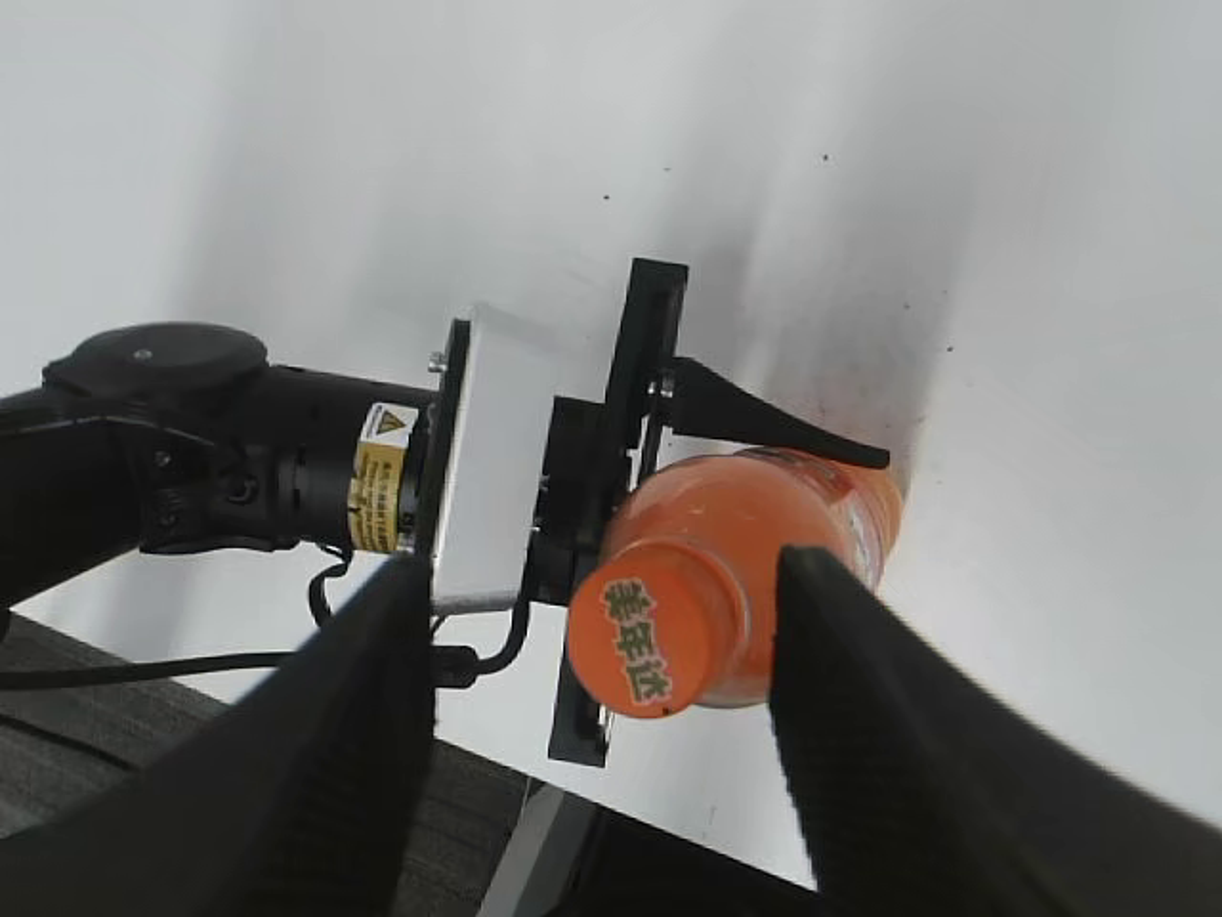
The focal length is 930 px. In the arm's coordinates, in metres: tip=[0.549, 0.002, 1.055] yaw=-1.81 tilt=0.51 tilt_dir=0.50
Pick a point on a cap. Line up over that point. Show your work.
Cap: pixel (640, 640)
Where the gripper would land: (700, 549)
Error right in the picture: about -0.008 m
Error up in the picture: about -0.014 m
Picture right, in the arm's axes = (cos(yaw), sin(yaw)) = (cos(-1.81), sin(-1.81)) = (-0.237, -0.972)
Picture up, in the arm's axes = (-sin(yaw), cos(yaw)) = (0.972, -0.237)
Move = error right * picture right + error up * picture up = -0.008 * (-0.237, -0.972) + (-0.014) * (0.972, -0.237) = (-0.012, 0.011) m
Goal = tip + move = (0.549, 0.002) + (-0.012, 0.011) = (0.537, 0.013) m
Length of the move = sqrt((-0.012)^2 + 0.011^2) = 0.016 m
Already lined up (within 0.02 m)? 0.016 < 0.02, so yes
